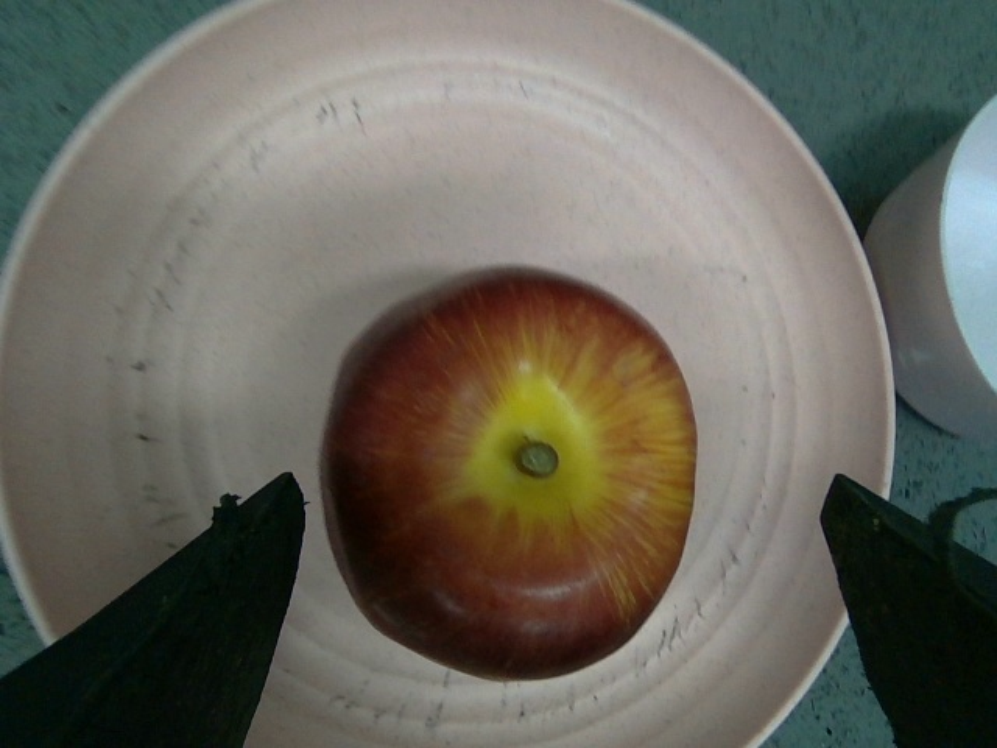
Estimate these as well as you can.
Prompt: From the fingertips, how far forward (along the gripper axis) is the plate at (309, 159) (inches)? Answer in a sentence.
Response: The forward offset of the plate at (309, 159) from the gripper's fingertips along the gripper's axis is 4.0 in.

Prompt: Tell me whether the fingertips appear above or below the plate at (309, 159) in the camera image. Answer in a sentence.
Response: The fingertips appear below the plate at (309, 159) in the camera image.

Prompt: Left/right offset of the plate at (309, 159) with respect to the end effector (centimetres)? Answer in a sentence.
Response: The sideways correction needed to align the end effector with the plate at (309, 159) is 6.2 cm left.

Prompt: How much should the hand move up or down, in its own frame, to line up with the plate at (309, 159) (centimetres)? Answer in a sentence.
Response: For the arm to point straight at the plate at (309, 159), its up/down shift in the gripper's own frame is 3.5 cm up.

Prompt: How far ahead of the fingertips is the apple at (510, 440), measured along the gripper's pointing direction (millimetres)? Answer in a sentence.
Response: In the gripper's forward direction, the gap from the tips to the apple at (510, 440) measures 6 mm.

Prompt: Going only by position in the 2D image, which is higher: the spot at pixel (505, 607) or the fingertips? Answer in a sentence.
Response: The fingertips are higher in the 2D image.

